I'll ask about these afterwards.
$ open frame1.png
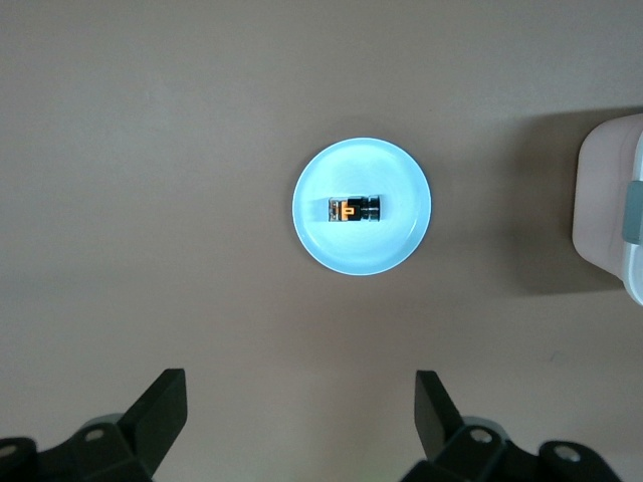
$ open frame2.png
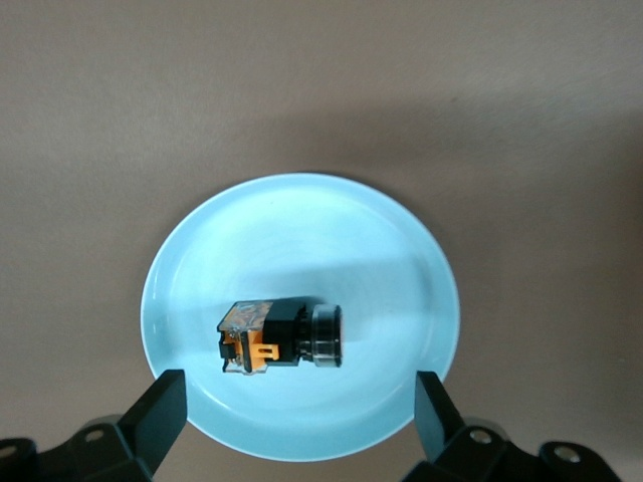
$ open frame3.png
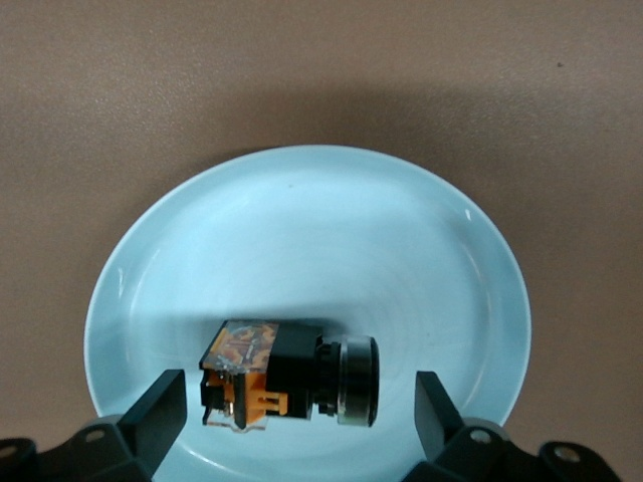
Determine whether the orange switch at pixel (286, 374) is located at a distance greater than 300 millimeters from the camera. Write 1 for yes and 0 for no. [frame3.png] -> 0
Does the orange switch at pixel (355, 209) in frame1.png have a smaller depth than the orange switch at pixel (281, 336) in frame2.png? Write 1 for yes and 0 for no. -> 0
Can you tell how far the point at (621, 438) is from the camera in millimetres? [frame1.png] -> 637 millimeters
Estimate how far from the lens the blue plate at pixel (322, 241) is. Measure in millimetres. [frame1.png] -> 548 millimeters
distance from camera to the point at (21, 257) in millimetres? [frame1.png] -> 554 millimeters
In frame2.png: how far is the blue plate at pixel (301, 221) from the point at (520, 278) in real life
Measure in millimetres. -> 145 millimeters
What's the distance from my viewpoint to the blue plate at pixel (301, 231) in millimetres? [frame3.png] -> 162 millimeters
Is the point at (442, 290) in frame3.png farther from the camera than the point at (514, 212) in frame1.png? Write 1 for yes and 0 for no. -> 0
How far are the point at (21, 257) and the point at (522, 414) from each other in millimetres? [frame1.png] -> 801 millimeters
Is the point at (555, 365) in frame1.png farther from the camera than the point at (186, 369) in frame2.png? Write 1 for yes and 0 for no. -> 1
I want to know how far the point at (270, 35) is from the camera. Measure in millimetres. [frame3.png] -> 143 millimeters
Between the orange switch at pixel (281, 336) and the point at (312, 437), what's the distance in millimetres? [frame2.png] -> 98 millimeters
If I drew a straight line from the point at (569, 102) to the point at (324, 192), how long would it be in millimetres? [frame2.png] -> 149 millimeters
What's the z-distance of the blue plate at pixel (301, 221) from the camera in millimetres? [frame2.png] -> 225 millimeters
